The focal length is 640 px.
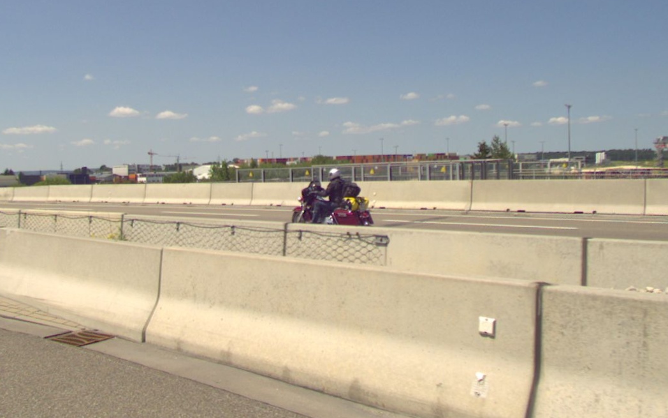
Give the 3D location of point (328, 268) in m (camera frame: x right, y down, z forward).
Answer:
(-0.08, 0.68, 7.55)

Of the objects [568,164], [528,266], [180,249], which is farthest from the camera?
[568,164]

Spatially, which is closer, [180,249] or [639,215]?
[180,249]

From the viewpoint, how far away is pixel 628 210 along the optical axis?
2260cm

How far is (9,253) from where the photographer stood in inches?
301

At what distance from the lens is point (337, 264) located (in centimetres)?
748

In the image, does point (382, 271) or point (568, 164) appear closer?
point (382, 271)

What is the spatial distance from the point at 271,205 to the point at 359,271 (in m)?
25.2

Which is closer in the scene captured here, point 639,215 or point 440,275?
point 440,275

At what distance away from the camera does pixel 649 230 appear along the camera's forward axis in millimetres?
18355

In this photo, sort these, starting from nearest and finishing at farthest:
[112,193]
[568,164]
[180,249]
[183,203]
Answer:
[180,249] < [183,203] < [112,193] < [568,164]

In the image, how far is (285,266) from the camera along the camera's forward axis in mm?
7832

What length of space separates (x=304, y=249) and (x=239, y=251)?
113cm

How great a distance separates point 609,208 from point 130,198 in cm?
2749

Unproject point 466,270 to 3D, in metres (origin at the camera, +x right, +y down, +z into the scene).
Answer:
(1.30, 0.59, 6.58)

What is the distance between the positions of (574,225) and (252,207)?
1693 cm

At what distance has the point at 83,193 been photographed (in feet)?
140

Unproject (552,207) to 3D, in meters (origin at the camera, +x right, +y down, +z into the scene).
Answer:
(7.79, -0.10, 24.08)

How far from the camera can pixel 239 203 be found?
1318 inches

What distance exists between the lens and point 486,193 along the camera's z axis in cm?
2554

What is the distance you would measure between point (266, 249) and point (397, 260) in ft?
6.24

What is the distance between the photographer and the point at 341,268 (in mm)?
7472

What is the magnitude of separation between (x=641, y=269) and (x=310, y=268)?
11.5ft
